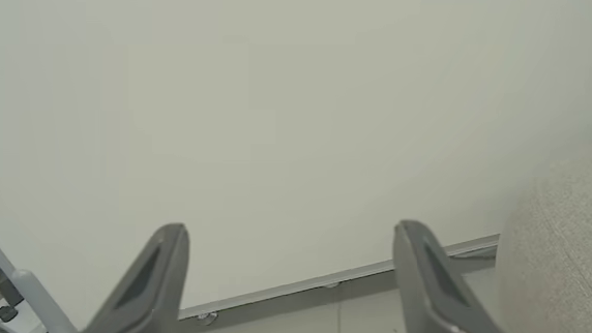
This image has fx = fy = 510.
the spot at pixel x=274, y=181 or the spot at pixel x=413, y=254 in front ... The spot at pixel x=413, y=254.
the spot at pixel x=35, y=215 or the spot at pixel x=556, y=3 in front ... The spot at pixel x=556, y=3.
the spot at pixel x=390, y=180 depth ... 76 centimeters.
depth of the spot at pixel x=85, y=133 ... 73 centimeters.
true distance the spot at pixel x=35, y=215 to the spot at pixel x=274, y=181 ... 39 centimeters.
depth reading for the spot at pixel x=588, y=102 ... 70 centimeters.
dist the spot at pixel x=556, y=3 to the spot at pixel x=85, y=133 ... 65 centimeters.
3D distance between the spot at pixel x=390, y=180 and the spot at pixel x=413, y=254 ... 67 centimeters.
